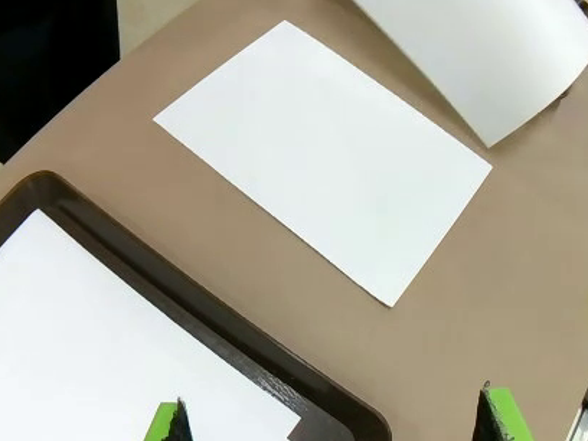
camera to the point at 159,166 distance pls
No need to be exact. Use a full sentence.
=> Relative to the camera, the point at 159,166 sits at a depth of 48 centimeters.
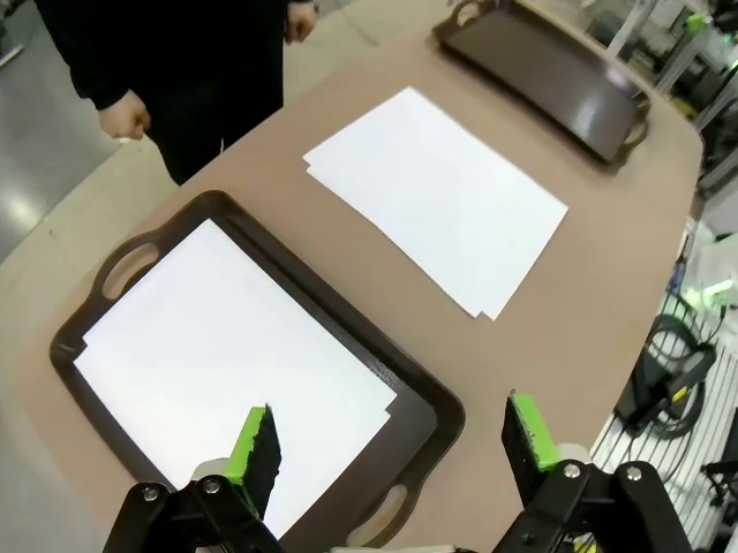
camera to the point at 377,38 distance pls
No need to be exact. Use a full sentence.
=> Relative to the camera, the point at 377,38 sits at a depth of 180 centimeters.
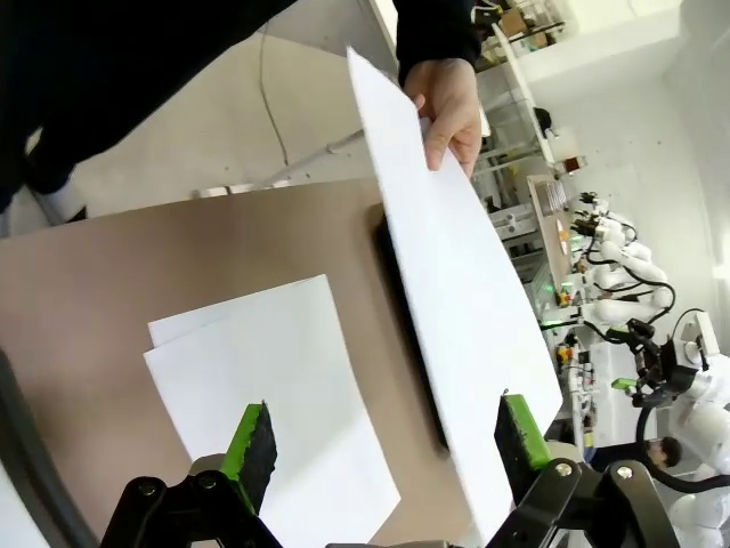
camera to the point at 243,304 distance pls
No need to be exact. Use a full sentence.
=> Relative to the camera, the point at 243,304 sits at a depth of 35 centimeters.
